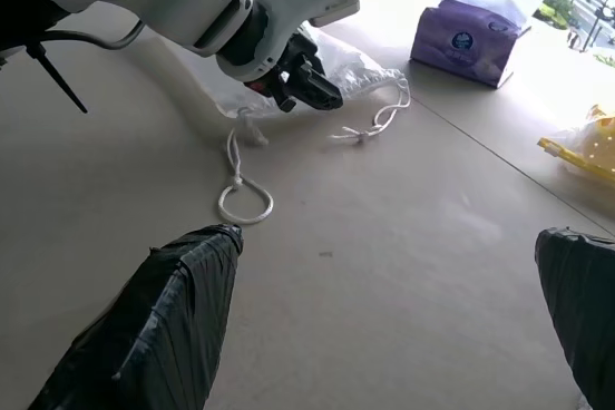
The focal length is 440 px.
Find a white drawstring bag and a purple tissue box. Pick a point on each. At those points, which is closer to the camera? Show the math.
White drawstring bag: at (243, 113), depth: about 38.0 cm
Purple tissue box: at (462, 39), depth: about 50.7 cm
Depths: 38.0 < 50.7
Answer: white drawstring bag
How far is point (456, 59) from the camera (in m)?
0.518
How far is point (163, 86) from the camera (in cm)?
41.2
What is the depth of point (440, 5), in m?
0.526
